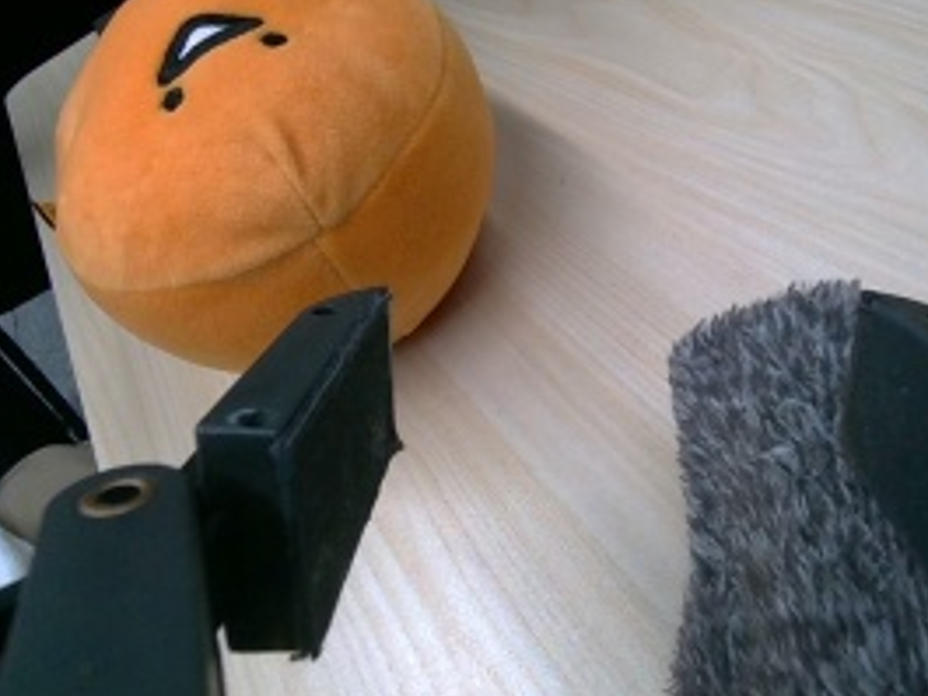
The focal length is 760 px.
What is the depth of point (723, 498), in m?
0.153
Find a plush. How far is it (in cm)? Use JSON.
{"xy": [274, 131], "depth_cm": 16.8}
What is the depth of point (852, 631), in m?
0.111
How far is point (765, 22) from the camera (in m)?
0.273
